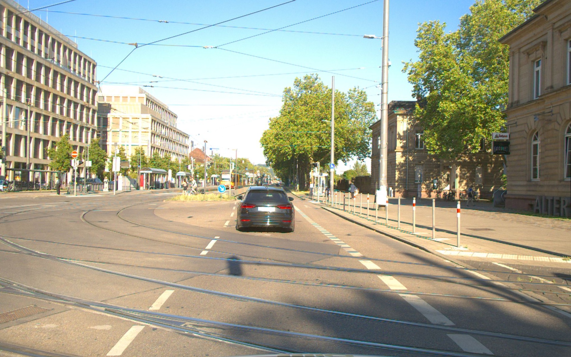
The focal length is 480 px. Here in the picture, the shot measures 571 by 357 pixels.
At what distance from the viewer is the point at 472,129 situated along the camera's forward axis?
46.8m

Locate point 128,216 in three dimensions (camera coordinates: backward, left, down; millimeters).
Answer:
(-20910, 7043, 1694)

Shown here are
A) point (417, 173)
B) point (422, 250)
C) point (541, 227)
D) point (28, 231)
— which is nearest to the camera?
point (422, 250)

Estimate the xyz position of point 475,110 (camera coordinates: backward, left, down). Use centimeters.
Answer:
(-4647, -1797, -599)

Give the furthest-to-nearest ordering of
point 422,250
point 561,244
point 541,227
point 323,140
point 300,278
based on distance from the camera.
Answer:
point 323,140, point 541,227, point 561,244, point 422,250, point 300,278

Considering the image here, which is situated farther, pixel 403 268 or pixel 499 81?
pixel 499 81

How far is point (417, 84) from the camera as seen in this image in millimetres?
55293

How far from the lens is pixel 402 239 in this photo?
545 inches

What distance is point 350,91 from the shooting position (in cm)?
7738

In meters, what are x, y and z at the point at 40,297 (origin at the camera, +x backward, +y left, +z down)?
(-6.21, 3.23, 1.50)

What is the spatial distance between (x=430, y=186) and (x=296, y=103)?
93.8ft

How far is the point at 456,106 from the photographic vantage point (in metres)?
46.0

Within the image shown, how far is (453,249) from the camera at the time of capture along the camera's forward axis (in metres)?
11.4

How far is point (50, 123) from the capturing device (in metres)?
77.9

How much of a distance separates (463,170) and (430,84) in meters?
10.7

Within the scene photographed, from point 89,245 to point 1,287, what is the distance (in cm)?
452

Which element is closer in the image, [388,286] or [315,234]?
[388,286]

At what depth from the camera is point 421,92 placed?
182ft

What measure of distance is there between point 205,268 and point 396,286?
3.33m

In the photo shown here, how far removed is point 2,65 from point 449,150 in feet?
194

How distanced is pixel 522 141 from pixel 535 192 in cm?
318

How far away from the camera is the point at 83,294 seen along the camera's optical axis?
20.8 ft

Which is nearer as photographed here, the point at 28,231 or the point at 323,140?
the point at 28,231
